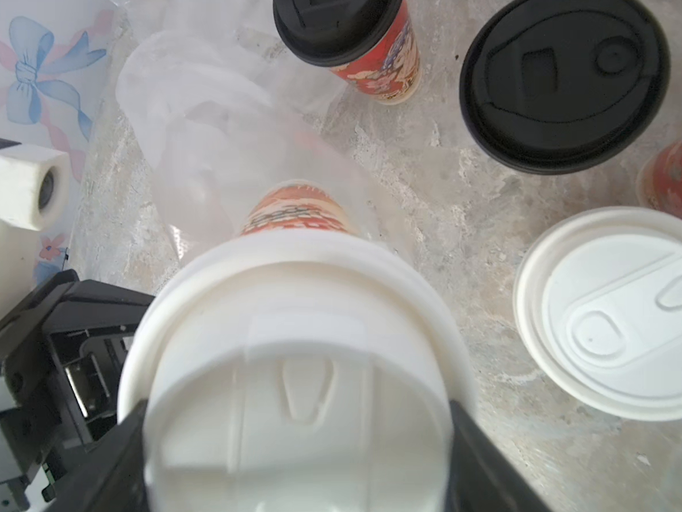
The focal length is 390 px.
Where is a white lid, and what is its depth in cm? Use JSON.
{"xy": [639, 321], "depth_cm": 16.8}
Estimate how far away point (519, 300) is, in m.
0.200
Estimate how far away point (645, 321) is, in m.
0.167
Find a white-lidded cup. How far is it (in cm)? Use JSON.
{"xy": [298, 369], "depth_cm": 7.7}
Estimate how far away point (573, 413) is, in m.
0.327
